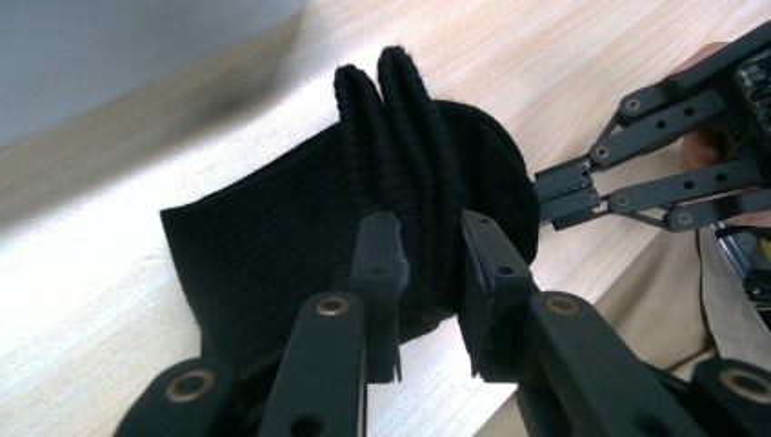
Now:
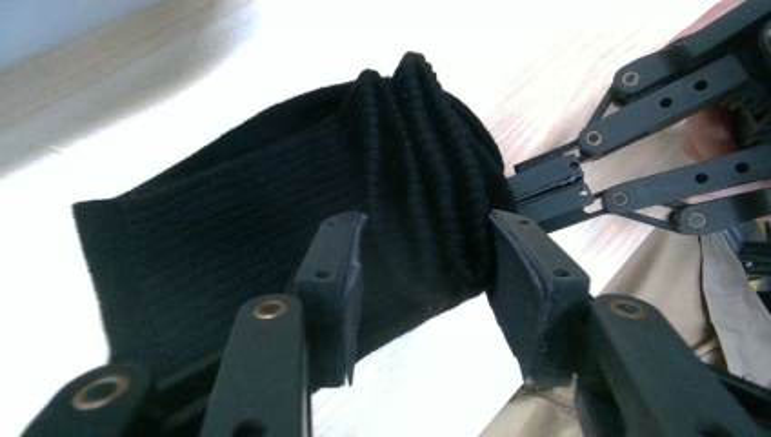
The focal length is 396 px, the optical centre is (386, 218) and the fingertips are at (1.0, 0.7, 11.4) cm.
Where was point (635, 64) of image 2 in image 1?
[637, 93]
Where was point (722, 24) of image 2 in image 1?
[706, 64]
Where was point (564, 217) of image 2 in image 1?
[576, 215]
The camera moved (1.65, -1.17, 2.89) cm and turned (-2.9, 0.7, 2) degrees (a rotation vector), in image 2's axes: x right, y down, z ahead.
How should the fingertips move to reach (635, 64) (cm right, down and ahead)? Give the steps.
Same point in image 1: (637, 93)
Lens distortion: small
Without the rotation = (637, 93) rotated by (2.9, -0.7, -2) degrees = (630, 63)
Parallax in x = 630 - 635 = -5 px, too small to triangulate
Depth: about 13.4 cm
Right of the camera = (x - centre x) * depth / focal length = (635 - 386) * 13.4 / 396 = 8.4 cm
Down from the camera = (y - centre y) * depth / focal length = (64 - 218) * 13.4 / 396 = -5.2 cm
From the fingertips = (right, down, depth) - fingertips = (8.4, -5.2, 13.4) - (1.0, 0.7, 11.4) = (7.4, -5.9, 2.0) cm
Between the fingers? no
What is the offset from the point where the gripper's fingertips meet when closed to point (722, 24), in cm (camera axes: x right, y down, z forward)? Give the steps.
Same point in image 1: (706, 64)
Lens distortion: small, but the shift is too small to rely on once the turn is undone
Depth: about 12.1 cm
Right of the camera: about 10.4 cm
Down from the camera: about -6.0 cm
From the fingertips = (right, down, depth) - fingertips = (10.4, -6.0, 12.1) - (1.0, 0.7, 11.4) = (9.4, -6.7, 0.7) cm
Between the fingers? no
